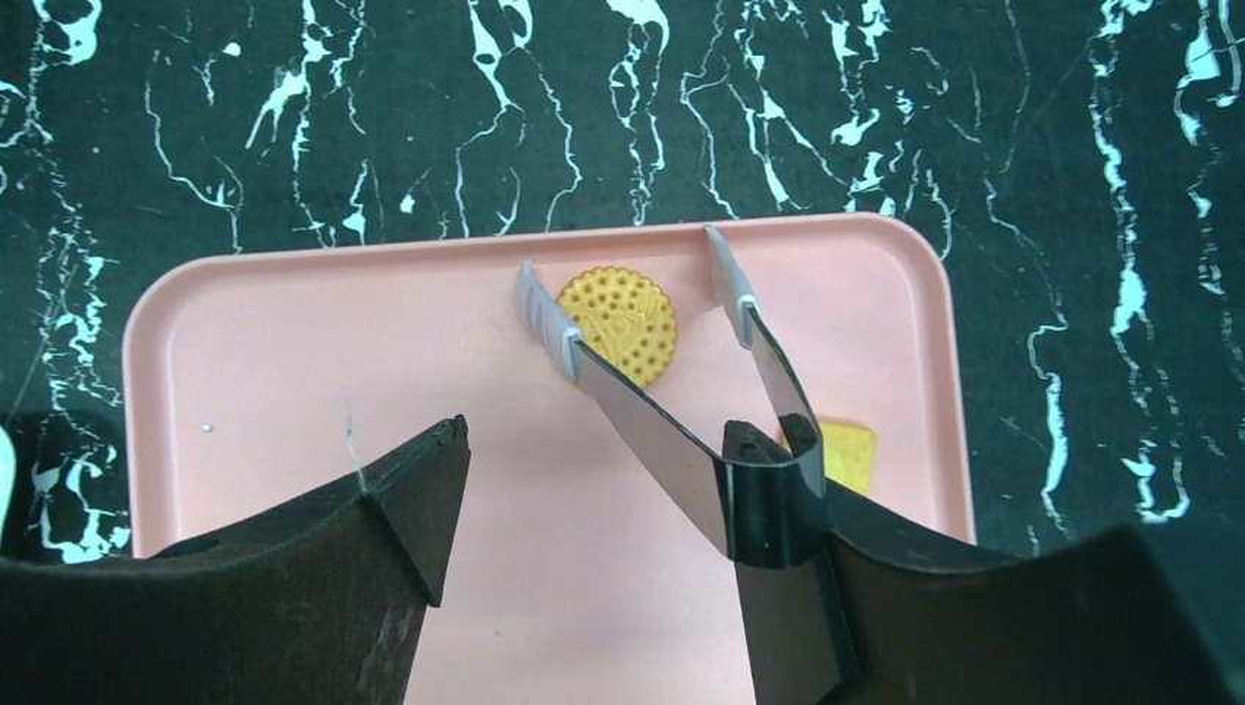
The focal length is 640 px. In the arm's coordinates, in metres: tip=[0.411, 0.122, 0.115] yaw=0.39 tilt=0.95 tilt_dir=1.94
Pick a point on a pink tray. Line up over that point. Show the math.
Pink tray: pixel (304, 351)
Going straight down, the gripper lands at: (591, 425)
Error right in the picture ≈ -0.107 m
Error up in the picture ≈ 0.027 m
Picture right, in the arm's axes = (cos(yaw), sin(yaw)) = (cos(0.39), sin(0.39)) = (0.925, 0.380)
Picture up, in the arm's axes = (-sin(yaw), cos(yaw)) = (-0.380, 0.925)
Move = error right * picture right + error up * picture up = -0.107 * (0.925, 0.380) + 0.027 * (-0.380, 0.925) = (-0.109, -0.016) m
New position = tip + move = (0.411, 0.122) + (-0.109, -0.016) = (0.302, 0.106) m
Distance to move = sqrt((-0.109)^2 + (-0.016)^2) = 0.110 m
Already lined up (within 0.02 m)? 0.110 >= 0.02, so no
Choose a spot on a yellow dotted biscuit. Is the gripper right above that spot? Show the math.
Yellow dotted biscuit: pixel (620, 307)
Going straight down, the gripper lands at: (591, 425)
Error right in the picture ≈ 0.011 m
Error up in the picture ≈ 0.043 m
Picture right, in the arm's axes = (cos(yaw), sin(yaw)) = (cos(0.39), sin(0.39)) = (0.925, 0.380)
Picture up, in the arm's axes = (-sin(yaw), cos(yaw)) = (-0.380, 0.925)
Move = error right * picture right + error up * picture up = 0.011 * (0.925, 0.380) + 0.043 * (-0.380, 0.925) = (-0.006, 0.044) m
New position = tip + move = (0.411, 0.122) + (-0.006, 0.044) = (0.405, 0.166) m
Distance to move = sqrt((-0.006)^2 + 0.044^2) = 0.044 m
Lined up (within 0.02 m)? 0.044 >= 0.02, so no
